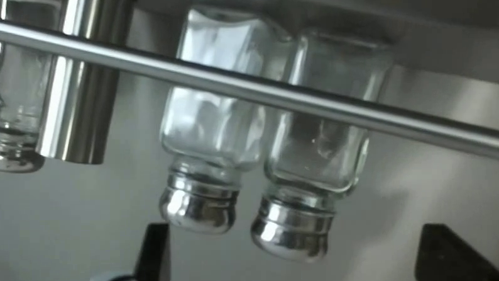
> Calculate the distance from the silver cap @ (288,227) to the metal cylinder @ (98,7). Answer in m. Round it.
It's about 0.13 m.
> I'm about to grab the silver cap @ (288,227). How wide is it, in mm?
The silver cap @ (288,227): about 23 mm.
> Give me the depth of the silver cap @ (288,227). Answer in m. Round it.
0.20 m or so.
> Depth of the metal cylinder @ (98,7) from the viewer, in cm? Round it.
The camera is 20 cm from the metal cylinder @ (98,7).
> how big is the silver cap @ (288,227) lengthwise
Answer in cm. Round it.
It measures roughly 3 cm.
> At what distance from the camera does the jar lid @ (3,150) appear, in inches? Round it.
Its depth is about 9 in.
